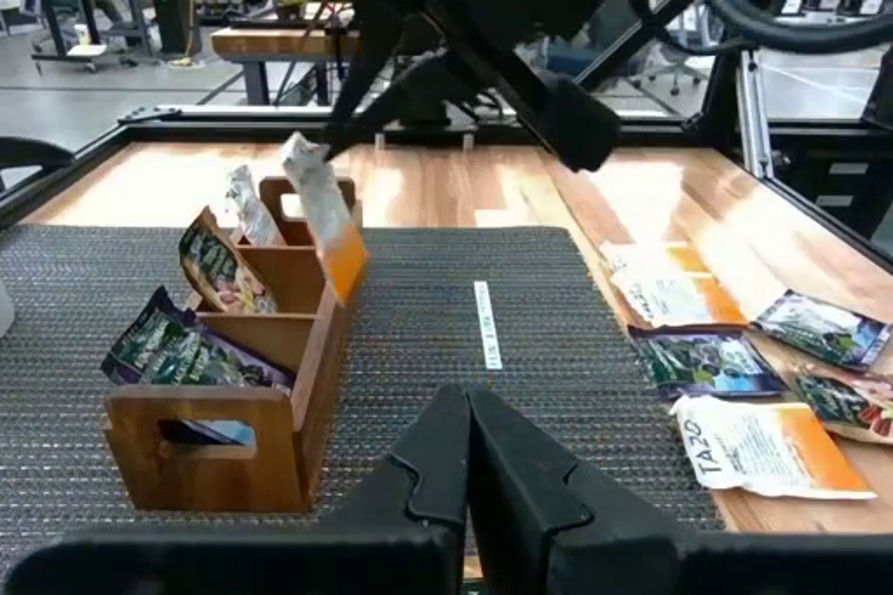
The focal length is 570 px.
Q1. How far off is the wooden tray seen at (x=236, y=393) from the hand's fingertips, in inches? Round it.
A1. 5in

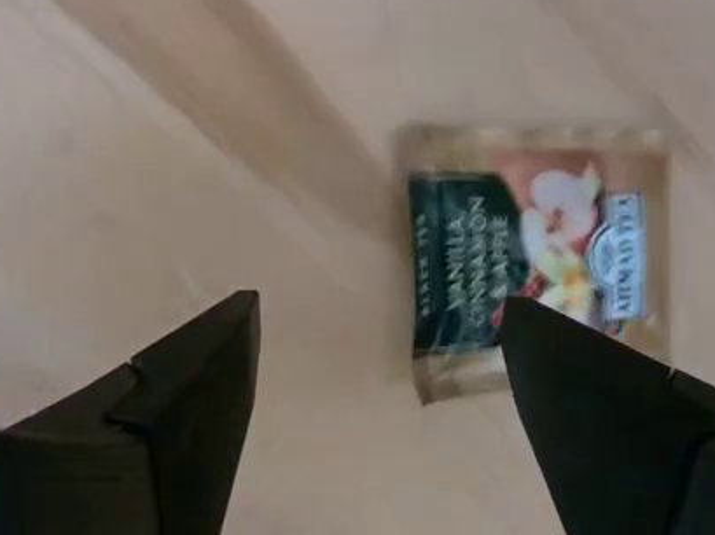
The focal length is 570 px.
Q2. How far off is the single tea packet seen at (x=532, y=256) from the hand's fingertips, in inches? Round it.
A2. 2in

